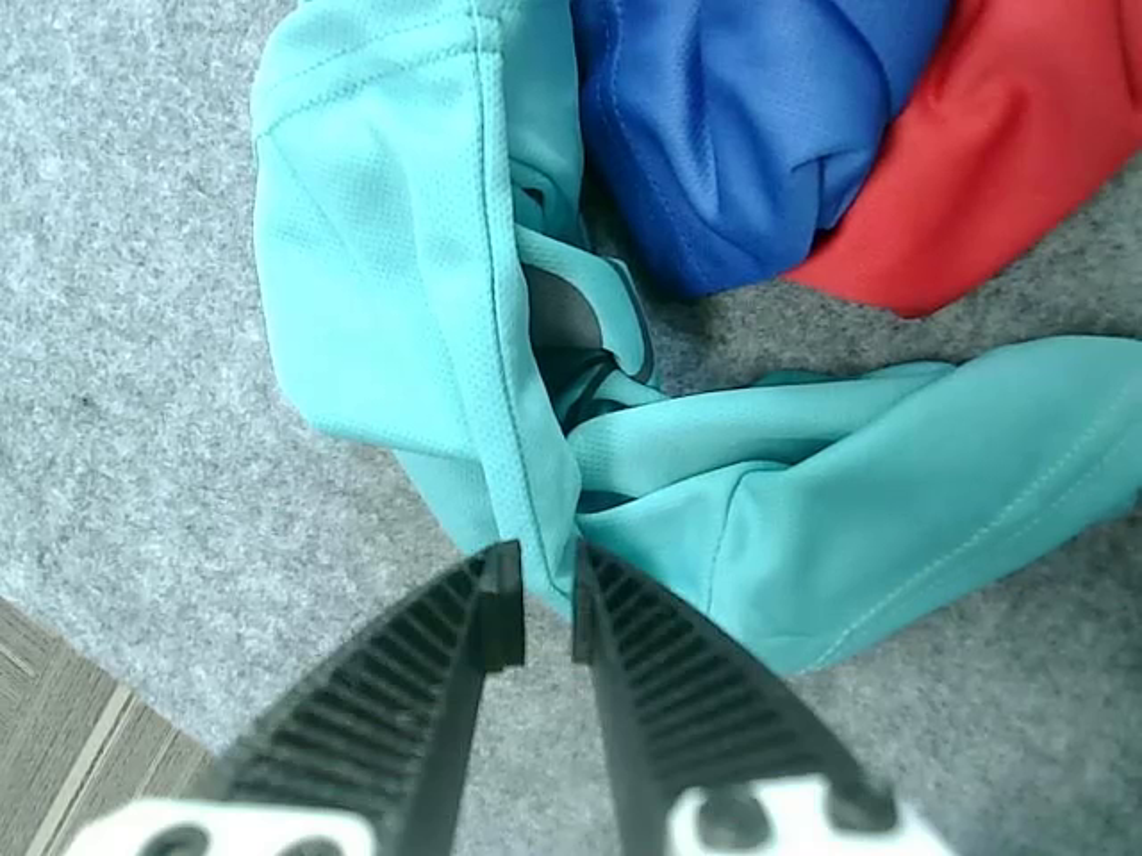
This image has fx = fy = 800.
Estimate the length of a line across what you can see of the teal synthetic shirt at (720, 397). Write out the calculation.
Real size ≈ 20.1 cm
Opposite edges: (254, 120), (1011, 570)
Size in pixels = √((1011 - 254)² + (570 - 120)²) = 881 px
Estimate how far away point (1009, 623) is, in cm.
20.7
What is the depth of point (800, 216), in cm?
16.4
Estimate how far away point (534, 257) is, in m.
0.173
